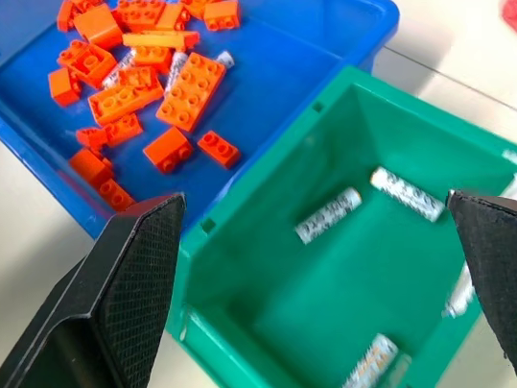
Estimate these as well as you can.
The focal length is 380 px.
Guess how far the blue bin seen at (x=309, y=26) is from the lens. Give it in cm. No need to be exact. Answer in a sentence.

The range from the camera to the blue bin seen at (x=309, y=26) is 30 cm.

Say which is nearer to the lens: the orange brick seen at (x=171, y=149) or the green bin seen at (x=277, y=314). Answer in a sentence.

Of the orange brick seen at (x=171, y=149) and the green bin seen at (x=277, y=314), the shallower in depth is the green bin.

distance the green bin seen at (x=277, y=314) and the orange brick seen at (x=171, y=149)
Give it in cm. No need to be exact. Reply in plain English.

Straight-line distance, the green bin seen at (x=277, y=314) to the orange brick seen at (x=171, y=149): 13 cm.

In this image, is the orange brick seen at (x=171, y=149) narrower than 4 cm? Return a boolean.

true

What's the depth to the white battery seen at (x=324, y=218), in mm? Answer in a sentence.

Seen from the camera, the white battery seen at (x=324, y=218) lies at a depth of 236 mm.

